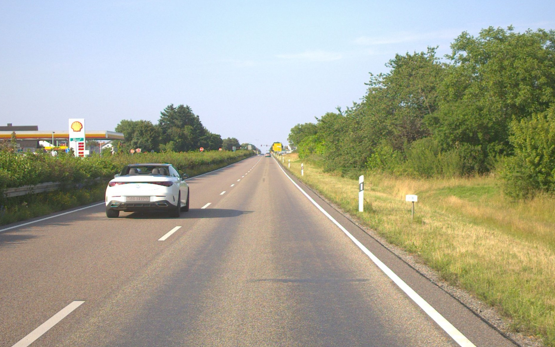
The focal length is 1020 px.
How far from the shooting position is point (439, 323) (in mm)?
9436

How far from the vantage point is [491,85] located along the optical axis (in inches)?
2729

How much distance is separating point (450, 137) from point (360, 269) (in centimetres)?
5405

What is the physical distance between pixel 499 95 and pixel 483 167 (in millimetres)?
5162

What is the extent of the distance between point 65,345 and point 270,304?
2944 mm

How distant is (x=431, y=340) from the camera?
28.2ft

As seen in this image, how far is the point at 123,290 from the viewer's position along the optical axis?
11761mm

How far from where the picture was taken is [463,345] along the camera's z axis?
27.5 ft

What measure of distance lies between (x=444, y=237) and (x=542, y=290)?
760cm

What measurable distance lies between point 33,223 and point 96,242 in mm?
5666

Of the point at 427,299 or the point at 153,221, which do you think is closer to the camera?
the point at 427,299

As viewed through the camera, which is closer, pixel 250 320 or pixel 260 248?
pixel 250 320

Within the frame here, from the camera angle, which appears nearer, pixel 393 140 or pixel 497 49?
pixel 497 49

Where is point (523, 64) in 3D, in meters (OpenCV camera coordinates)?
(16.82, -7.39, 69.62)

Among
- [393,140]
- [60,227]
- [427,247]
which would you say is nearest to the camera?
[427,247]

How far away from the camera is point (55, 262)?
14.8 m

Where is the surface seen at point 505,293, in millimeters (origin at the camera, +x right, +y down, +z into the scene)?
(2630, 1372, 11748)

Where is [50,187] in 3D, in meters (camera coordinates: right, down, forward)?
(-6.75, 0.43, 30.30)

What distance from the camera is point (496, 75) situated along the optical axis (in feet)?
225

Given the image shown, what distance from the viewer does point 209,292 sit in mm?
11721

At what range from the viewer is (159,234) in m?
20.0

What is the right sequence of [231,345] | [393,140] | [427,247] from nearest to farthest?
[231,345] → [427,247] → [393,140]

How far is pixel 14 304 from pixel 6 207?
518 inches
